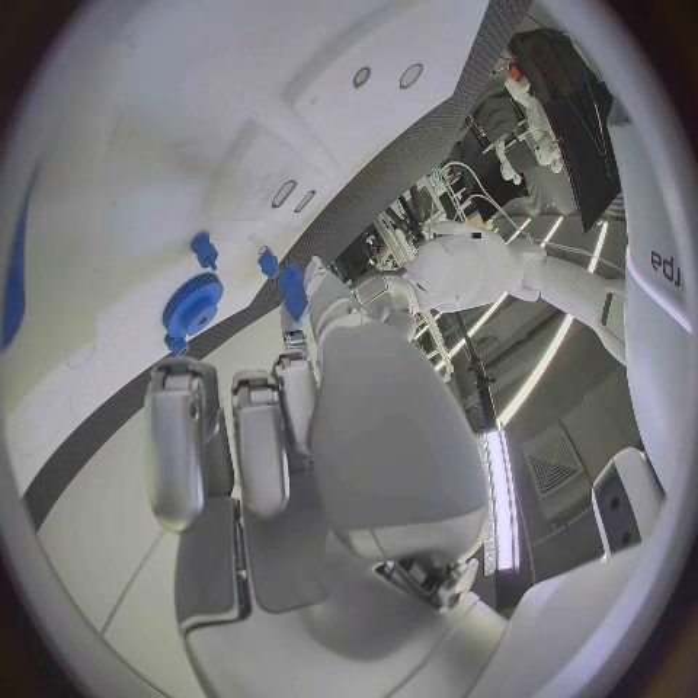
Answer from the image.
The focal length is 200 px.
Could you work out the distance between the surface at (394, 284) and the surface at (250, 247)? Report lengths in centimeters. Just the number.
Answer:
17.3
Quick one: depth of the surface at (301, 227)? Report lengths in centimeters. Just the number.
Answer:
22.7
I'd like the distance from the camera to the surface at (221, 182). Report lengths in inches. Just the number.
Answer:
3.3
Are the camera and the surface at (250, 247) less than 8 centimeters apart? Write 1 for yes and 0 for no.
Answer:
0
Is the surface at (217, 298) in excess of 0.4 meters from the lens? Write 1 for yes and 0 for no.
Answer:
0
